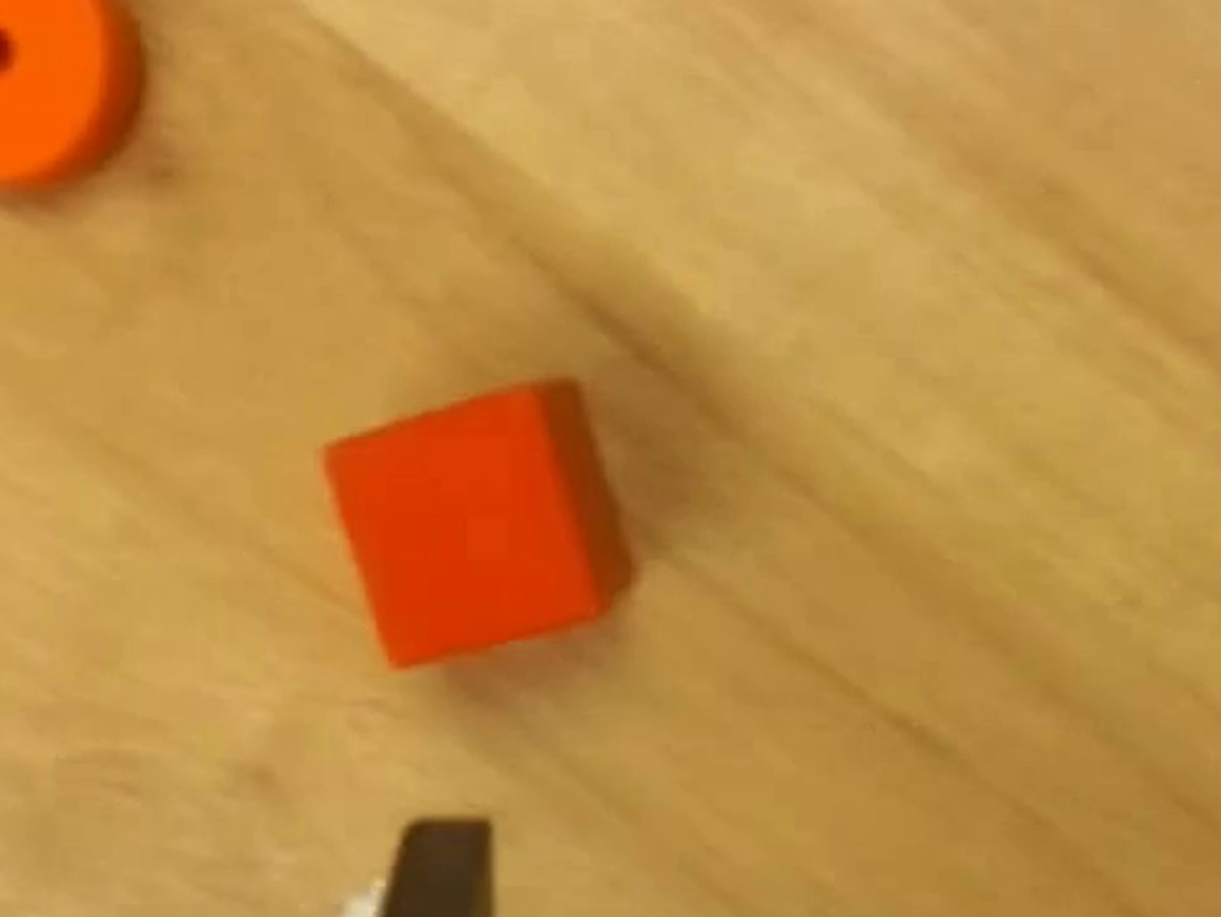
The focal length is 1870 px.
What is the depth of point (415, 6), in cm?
27.0
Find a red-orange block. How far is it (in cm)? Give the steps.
Pixel: (471, 524)
Edges: (444, 407), (518, 641)
Apparent size = √((518 − 444)² + (641 − 407)²) = 245 px
Real size ≈ 3.3 cm
Depth = focal length × real size ÷ apparent size = 1870 × 3.3 ÷ 245 = 25.2 cm
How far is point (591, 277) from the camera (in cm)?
27.3
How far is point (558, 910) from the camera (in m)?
0.294
